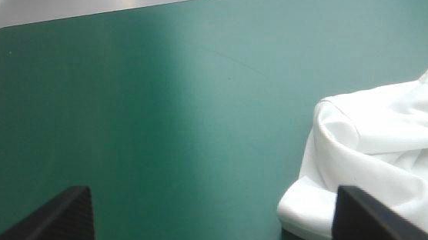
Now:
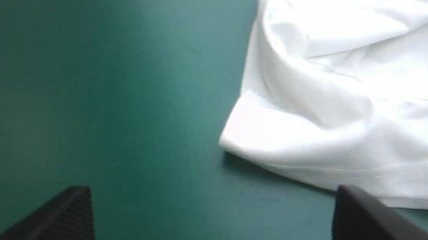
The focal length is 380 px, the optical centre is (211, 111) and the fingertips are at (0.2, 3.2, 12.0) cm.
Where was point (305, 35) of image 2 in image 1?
[357, 133]
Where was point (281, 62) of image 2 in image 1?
[336, 152]
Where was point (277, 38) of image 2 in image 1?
[331, 132]
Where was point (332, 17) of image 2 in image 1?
[381, 125]
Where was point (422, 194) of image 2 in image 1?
out of view
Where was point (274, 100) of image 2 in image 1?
[329, 188]
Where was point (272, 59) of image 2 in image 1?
[328, 151]
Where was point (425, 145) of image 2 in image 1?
out of view
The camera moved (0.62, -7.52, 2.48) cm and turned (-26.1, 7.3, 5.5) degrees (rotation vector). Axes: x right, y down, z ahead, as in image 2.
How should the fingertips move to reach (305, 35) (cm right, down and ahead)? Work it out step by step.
Match in image 1: (357, 133)
Lens distortion: small
With the camera's turn undone = (357, 133) rotated by (26.1, -7.3, -5.5) degrees = (306, -59)
Shift in y = -59 - 35 = -94 px
Pixels from centre = -59 - 111 = -170 px
Depth = (focal length * move down - pixels from centre * move ahead) / shift = (380 * (-7.52) - (-170) * 2.48) / (-94) = (-2857.6 - (-421.6)) / (-94) = -2436 / (-94) = 25.9 cm
Right of the camera = (x - centre x) * depth / focal length = (305 - 211) * 25.9 / 380 = 6.4 cm
Down from the camera = (y - centre y) * depth / focal length = (35 - 111) * 25.9 / 380 = -5.2 cm
From the fingertips = (right, down, depth) - fingertips = (6.4, -5.2, 25.9) - (0.2, 3.2, 12.0) = (6.2, -8.4, 13.9) cm
Between the fingers? no
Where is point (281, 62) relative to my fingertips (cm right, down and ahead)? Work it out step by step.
Match in image 1: (336, 152)
Lens distortion: small
With the camera's turn undone = (336, 152) rotated by (26.1, -7.3, -5.5) degrees = (284, -36)
Shift in y = -36 - 62 = -98 px
Pixels from centre = -36 - 111 = -147 px
Depth = (focal length * move down - pixels from centre * move ahead) / shift = (380 * (-7.52) - (-147) * 2.48) / (-98) = (-2857.6 - (-364.56)) / (-98) = -2493.04 / (-98) = 25.4 cm
Right of the camera = (x - centre x) * depth / focal length = (281 - 211) * 25.4 / 380 = 4.7 cm
Down from the camera = (y - centre y) * depth / focal length = (62 - 111) * 25.4 / 380 = -3.3 cm
From the fingertips = (right, down, depth) - fingertips = (4.7, -3.3, 25.4) - (0.2, 3.2, 12.0) = (4.5, -6.5, 13.4) cm
Between the fingers? no
